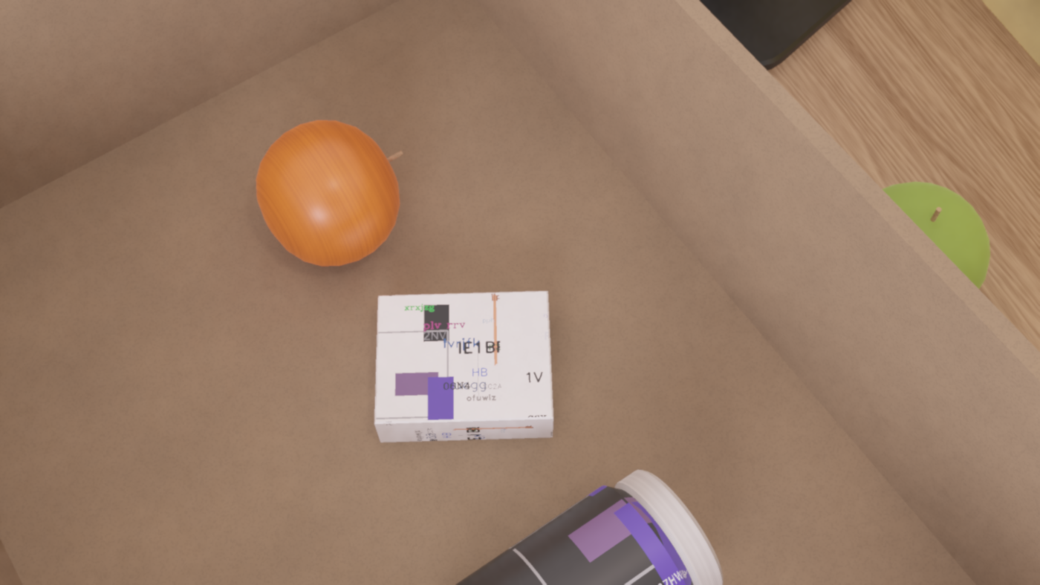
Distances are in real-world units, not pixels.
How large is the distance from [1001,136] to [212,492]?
49.0 centimetres

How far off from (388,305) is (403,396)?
0.052 metres

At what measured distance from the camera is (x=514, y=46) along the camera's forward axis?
0.731 metres

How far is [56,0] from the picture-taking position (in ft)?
1.947

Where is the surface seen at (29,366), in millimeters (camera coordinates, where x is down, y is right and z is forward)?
(39, -261, 637)

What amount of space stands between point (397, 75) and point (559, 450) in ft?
0.841

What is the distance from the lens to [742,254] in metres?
0.610

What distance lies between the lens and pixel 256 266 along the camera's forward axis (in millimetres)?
663

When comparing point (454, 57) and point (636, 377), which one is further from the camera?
point (454, 57)

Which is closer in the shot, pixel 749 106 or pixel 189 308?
pixel 749 106

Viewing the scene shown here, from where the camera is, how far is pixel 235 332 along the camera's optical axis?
645 millimetres

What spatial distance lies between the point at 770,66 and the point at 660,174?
13.0cm

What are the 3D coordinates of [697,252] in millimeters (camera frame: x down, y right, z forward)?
(-22, 98, 657)

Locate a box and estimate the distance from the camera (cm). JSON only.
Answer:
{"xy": [463, 367], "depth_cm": 60.4}

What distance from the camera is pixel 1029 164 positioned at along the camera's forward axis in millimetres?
695

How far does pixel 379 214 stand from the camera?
61.7 cm

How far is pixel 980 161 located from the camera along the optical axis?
27.41 inches

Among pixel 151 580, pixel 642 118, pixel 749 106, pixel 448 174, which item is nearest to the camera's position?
pixel 749 106
